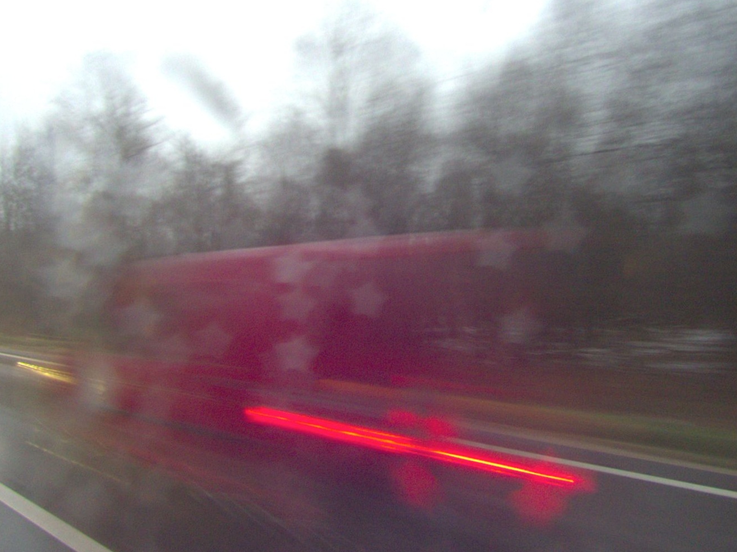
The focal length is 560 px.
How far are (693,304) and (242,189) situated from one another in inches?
1176

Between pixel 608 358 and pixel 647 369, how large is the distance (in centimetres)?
13

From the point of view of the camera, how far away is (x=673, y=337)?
1.96 m

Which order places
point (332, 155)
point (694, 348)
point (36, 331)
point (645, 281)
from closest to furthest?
point (694, 348) < point (645, 281) < point (332, 155) < point (36, 331)

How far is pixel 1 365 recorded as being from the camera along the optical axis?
443 inches

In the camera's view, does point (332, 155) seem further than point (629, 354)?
Yes

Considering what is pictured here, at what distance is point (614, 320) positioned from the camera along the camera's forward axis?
2070mm

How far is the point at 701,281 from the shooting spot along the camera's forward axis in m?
1.90

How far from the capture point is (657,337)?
1.98m

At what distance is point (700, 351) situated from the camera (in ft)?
6.27

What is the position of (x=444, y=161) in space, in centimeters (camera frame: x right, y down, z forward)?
(32, -48, 241)

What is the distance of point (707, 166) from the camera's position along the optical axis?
40.3ft

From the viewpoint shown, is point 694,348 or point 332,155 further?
point 332,155

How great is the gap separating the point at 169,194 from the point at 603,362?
31.2 m

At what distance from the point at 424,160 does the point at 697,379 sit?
1.26 meters

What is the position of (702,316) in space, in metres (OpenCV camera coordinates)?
(1.11, 0.13, 1.95)

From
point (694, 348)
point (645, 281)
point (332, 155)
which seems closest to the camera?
point (694, 348)

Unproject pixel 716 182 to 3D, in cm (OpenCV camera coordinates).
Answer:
(708, -186, 1200)

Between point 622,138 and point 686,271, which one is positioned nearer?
point 686,271

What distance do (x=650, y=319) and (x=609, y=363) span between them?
0.20 metres

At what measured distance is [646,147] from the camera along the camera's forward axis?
38.5ft

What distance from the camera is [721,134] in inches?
367

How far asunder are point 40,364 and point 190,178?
80.2ft
